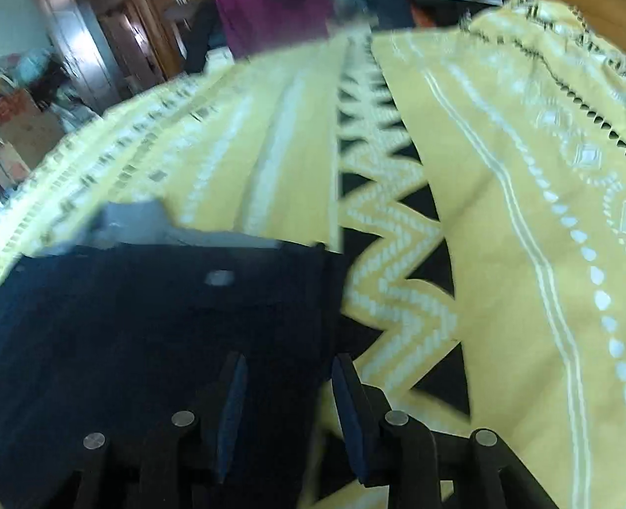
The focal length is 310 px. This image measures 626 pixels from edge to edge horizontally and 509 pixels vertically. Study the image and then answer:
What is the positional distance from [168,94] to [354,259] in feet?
2.628

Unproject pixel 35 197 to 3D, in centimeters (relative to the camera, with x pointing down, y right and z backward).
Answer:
(-15.3, -62.2, -46.7)

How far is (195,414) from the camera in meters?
0.070

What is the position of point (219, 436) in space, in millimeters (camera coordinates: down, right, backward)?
(46, -23, -64)

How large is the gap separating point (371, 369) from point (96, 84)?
2567mm

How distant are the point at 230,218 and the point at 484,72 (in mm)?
396

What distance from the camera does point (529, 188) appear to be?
6.82 inches

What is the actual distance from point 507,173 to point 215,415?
23.4 centimetres

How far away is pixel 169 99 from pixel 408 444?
2.722 feet

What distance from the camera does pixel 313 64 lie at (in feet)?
1.775

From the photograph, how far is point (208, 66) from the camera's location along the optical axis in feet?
3.656

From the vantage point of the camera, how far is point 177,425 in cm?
6.5

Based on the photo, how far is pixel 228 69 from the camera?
0.747 meters

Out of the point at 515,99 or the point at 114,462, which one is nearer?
the point at 114,462

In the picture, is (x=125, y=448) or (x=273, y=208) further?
(x=273, y=208)

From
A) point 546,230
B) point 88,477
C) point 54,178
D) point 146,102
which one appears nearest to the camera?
point 88,477

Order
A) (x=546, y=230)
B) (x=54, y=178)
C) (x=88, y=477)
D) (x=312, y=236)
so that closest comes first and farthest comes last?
1. (x=88, y=477)
2. (x=546, y=230)
3. (x=312, y=236)
4. (x=54, y=178)

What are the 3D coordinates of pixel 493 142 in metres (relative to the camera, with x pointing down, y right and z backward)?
(-0.099, 0.156, -0.218)

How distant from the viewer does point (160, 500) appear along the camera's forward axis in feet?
0.133

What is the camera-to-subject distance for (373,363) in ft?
0.514

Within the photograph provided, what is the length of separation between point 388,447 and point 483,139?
0.833 ft

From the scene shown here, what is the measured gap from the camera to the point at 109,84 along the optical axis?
5.807 feet

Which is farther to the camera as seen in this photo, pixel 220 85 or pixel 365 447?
pixel 220 85
